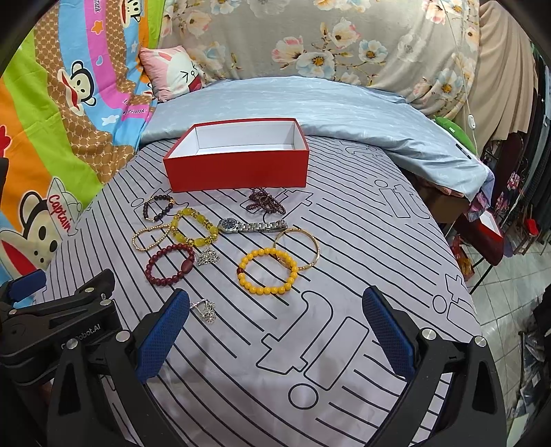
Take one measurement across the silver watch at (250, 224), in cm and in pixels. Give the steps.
Actual span ≈ 9.0 cm
Endpoints: (217, 225), (286, 223)
Span in pixels = √((286 − 217)² + (225 − 223)²) = 69 px
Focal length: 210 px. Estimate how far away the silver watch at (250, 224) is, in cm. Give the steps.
Depth = focal length × actual span ÷ span in pixels = 210 × 9.0 ÷ 69 = 27.4 cm
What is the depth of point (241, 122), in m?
0.417
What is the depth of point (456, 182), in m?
0.454
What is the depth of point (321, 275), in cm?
22.9
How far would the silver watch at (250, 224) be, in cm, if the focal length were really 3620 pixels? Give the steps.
Depth = focal length × actual span ÷ span in pixels = 3620 × 9.0 ÷ 69 = 472.2 cm
